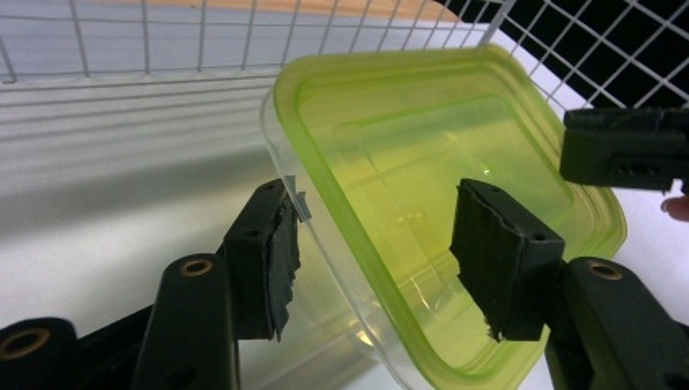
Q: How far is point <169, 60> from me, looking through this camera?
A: 19.0 centimeters
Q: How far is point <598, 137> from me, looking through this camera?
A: 15.4 centimeters
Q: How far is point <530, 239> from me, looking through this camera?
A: 7.2 centimeters
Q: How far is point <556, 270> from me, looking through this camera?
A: 7.3 centimeters
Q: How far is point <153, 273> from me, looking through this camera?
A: 12.2 centimeters
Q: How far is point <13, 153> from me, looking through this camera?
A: 13.0 centimeters
